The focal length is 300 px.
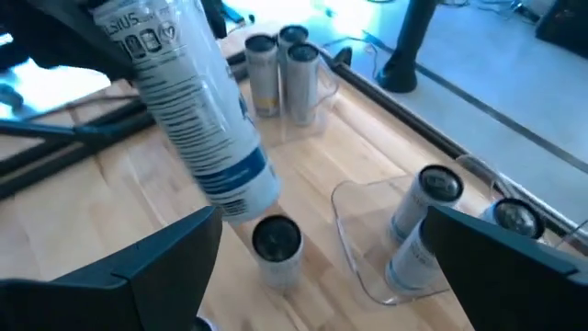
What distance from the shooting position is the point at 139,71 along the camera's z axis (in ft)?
0.522

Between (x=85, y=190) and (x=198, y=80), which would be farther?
(x=85, y=190)

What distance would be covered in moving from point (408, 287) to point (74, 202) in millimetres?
561

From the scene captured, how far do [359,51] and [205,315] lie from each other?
2.130 metres

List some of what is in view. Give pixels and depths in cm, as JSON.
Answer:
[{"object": "upright can", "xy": [275, 248], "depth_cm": 31.6}]

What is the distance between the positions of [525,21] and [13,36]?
324.2cm

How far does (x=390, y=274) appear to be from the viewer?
0.421 m

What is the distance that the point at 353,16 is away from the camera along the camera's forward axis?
97.31 inches

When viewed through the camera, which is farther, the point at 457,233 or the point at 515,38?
the point at 515,38

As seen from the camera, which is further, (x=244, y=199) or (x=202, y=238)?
(x=244, y=199)

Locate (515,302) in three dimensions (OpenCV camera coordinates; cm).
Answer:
(5.0, 3.2, 6.8)

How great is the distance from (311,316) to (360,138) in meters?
0.344

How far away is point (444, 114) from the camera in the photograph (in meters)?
1.820

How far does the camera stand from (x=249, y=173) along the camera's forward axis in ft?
0.665

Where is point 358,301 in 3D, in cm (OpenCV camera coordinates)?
(8.6, 19.7, 42.9)

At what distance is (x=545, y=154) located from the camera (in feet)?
5.405

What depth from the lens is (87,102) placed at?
65.8 centimetres

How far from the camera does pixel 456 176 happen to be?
0.366 m
